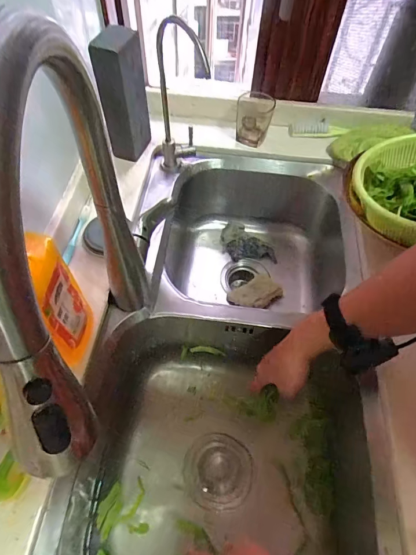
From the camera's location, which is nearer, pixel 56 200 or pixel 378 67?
pixel 56 200

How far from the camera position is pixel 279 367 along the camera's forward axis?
1.606ft

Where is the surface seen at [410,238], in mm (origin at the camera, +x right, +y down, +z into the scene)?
(281, -54, 486)

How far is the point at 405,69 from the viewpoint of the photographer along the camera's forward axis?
2.189 ft

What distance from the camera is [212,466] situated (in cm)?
57.5

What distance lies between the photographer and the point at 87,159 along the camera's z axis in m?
0.311

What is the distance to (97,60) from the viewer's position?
20.28 inches

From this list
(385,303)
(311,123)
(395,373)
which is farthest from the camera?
(311,123)

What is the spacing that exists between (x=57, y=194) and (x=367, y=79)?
2.013ft

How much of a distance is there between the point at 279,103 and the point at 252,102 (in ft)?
0.173

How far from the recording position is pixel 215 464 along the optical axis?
576mm

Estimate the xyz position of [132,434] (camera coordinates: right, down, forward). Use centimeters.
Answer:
(-12.5, 26.0, 58.1)

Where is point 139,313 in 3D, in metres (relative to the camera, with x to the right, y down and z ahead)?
(-0.104, 0.055, 0.533)

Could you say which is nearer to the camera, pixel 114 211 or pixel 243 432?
pixel 114 211

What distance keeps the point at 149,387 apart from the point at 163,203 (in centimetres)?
32.0

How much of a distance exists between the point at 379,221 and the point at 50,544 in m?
0.574

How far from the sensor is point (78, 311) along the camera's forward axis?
1.445ft

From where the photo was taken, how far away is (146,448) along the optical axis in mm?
577

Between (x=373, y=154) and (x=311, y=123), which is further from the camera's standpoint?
(x=311, y=123)

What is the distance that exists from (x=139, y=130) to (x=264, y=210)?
12.67 inches

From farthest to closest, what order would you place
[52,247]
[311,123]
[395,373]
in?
[311,123]
[395,373]
[52,247]

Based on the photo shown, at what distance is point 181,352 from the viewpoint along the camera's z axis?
621 mm

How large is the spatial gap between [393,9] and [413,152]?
23.3 cm
